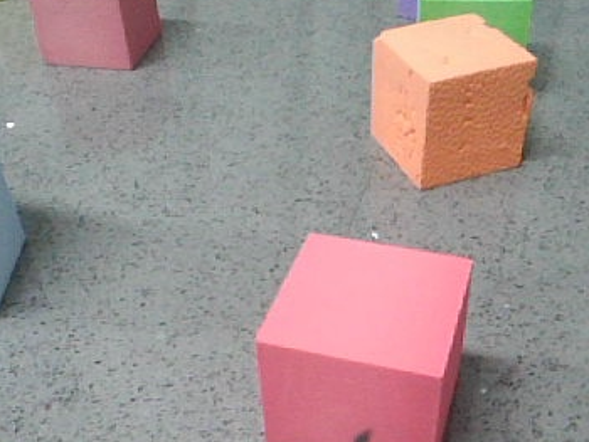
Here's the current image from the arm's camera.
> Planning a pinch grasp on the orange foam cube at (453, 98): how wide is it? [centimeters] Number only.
8.4
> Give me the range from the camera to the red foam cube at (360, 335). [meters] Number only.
0.267
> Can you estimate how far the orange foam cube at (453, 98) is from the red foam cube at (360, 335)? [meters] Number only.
0.182
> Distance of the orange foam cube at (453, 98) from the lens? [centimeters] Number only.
39.9
